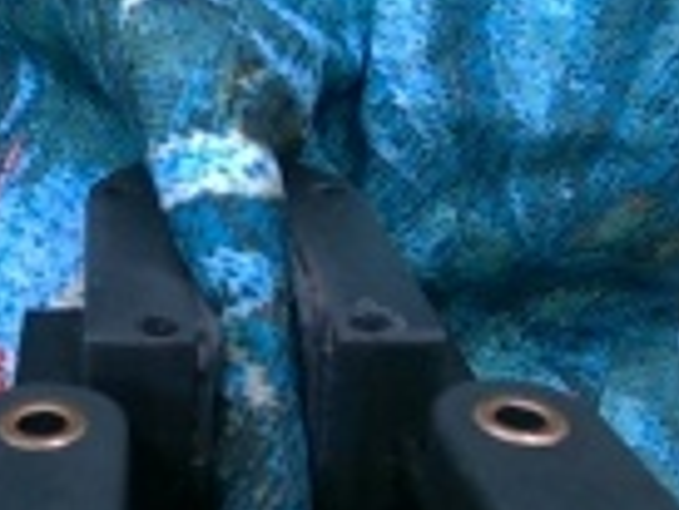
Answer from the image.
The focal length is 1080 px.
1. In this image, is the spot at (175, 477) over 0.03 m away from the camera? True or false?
true
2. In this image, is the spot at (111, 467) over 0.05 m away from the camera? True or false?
true
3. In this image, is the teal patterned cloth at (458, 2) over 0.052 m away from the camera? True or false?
true
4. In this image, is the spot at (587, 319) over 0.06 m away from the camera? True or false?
true
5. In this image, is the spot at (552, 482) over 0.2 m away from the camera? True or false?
false
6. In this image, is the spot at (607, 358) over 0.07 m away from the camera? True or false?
true
